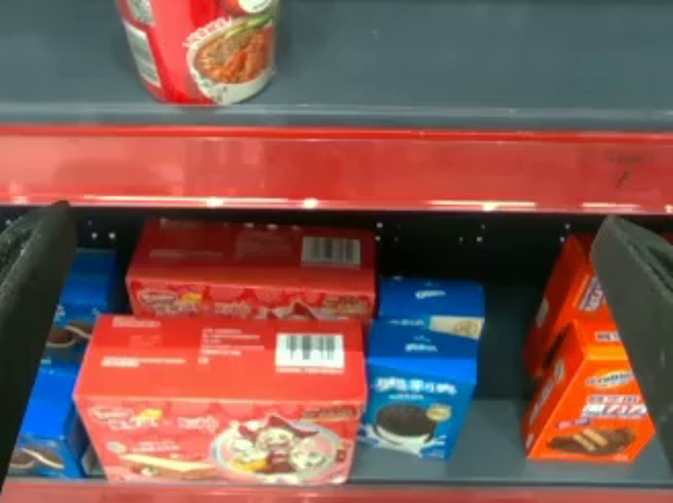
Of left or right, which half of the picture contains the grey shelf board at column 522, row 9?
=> right
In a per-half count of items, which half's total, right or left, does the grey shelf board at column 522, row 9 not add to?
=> left
